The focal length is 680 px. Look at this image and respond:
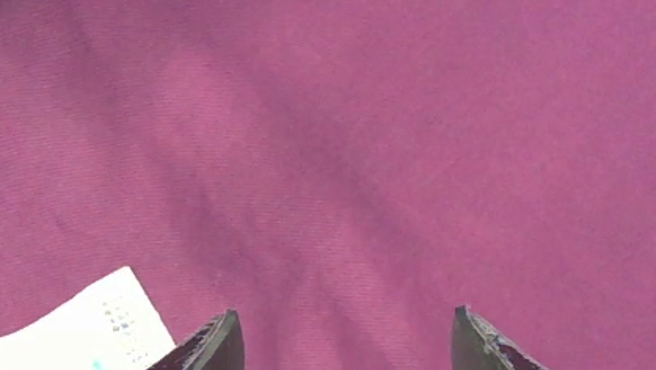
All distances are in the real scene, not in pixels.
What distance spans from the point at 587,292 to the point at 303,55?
0.170 meters

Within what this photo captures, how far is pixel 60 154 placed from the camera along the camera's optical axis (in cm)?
27.9

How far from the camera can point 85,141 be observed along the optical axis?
11.12 inches

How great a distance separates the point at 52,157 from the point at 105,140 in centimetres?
2.2

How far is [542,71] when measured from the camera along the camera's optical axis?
336mm

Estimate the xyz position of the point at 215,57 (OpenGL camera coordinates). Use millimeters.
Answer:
(-48, 55, -304)

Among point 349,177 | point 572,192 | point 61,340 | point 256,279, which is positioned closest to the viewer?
point 61,340

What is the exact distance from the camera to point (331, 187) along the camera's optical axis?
29.8cm

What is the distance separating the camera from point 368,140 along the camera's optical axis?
30.8 centimetres

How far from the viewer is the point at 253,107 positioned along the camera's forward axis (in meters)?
0.301

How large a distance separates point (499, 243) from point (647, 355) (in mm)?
88

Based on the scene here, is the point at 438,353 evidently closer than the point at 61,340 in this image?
No

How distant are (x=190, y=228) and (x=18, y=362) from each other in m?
0.082

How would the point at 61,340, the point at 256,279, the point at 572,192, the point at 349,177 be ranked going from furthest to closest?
the point at 572,192, the point at 349,177, the point at 256,279, the point at 61,340

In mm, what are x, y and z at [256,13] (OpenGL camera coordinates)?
(-32, 76, -314)

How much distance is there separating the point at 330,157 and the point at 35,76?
12.6 centimetres

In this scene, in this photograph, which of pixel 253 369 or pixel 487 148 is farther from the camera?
pixel 487 148

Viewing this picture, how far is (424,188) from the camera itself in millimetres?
306

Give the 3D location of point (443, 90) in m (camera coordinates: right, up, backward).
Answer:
(0.054, 0.044, -0.323)

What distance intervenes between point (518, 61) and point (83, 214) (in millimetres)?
213

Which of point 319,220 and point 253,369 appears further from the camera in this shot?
point 319,220

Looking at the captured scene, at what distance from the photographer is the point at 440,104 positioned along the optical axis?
0.320m

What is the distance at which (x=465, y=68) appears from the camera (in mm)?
328
